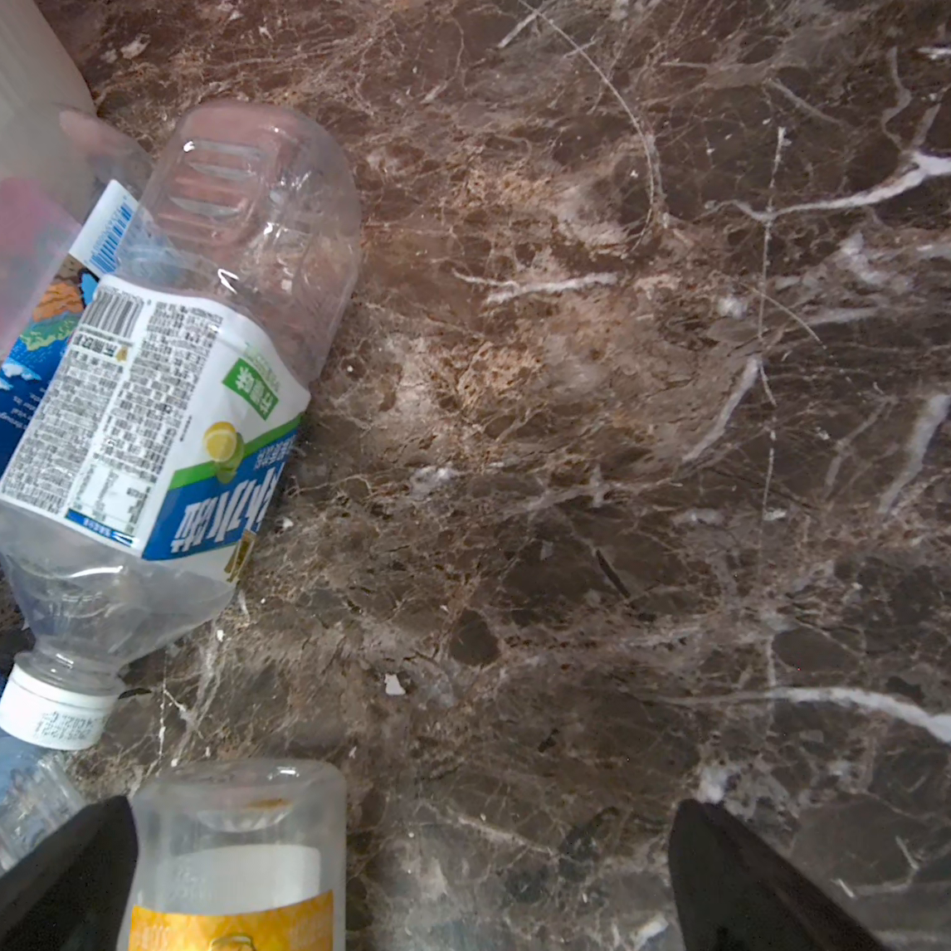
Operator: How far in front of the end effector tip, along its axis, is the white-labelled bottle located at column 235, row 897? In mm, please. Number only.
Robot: 18
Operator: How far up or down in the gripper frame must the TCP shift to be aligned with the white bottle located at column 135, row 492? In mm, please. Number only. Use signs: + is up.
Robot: 24
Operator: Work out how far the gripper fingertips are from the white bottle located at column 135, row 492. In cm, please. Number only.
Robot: 10.8
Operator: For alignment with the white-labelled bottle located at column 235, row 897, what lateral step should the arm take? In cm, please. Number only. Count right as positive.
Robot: -3.7
